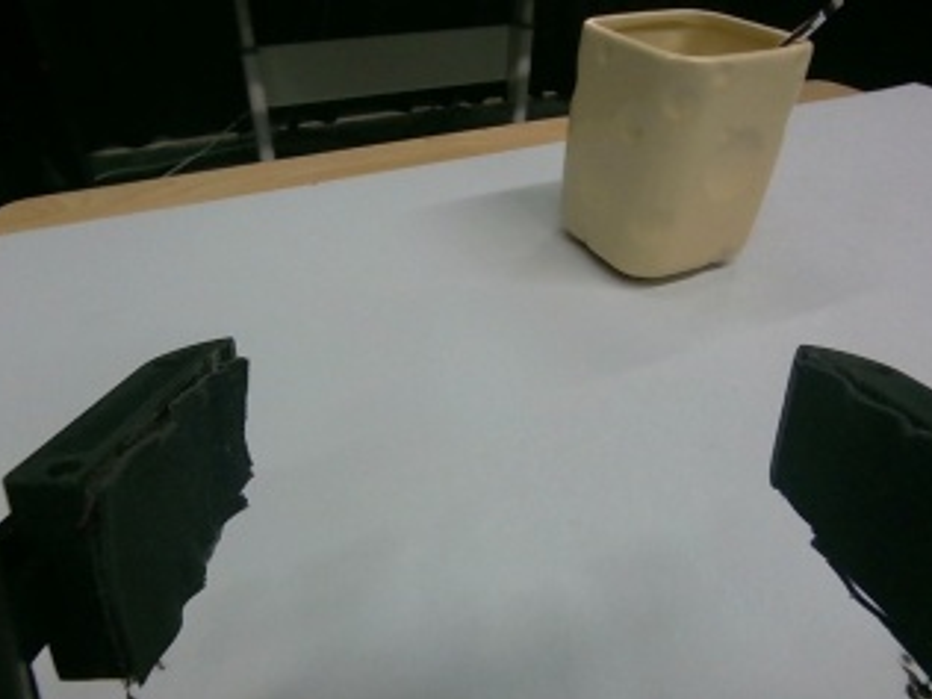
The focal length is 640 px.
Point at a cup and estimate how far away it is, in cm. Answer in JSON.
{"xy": [676, 137], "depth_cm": 27.5}
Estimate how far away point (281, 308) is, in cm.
30.9
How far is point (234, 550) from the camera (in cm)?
20.6
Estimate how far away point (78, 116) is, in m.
1.914
